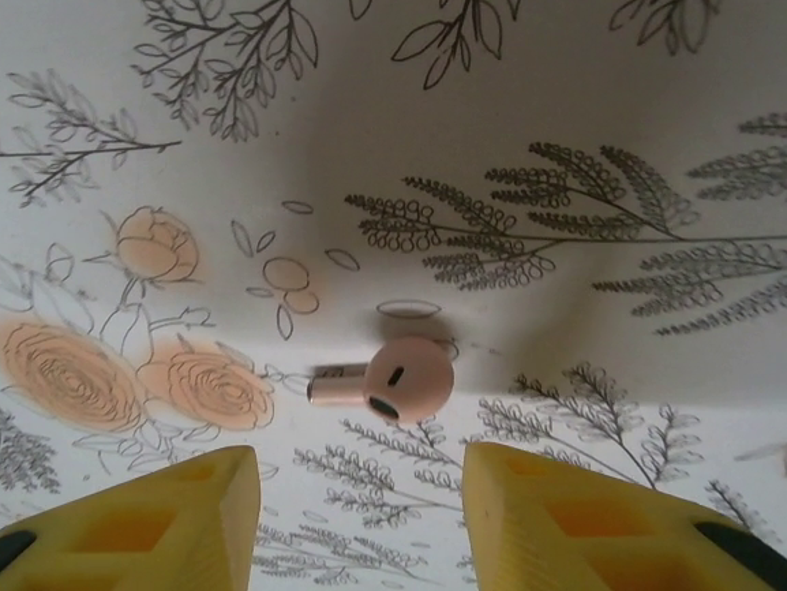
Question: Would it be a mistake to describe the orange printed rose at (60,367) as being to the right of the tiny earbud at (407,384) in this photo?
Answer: yes

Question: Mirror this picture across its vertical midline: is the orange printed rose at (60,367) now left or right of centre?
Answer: right

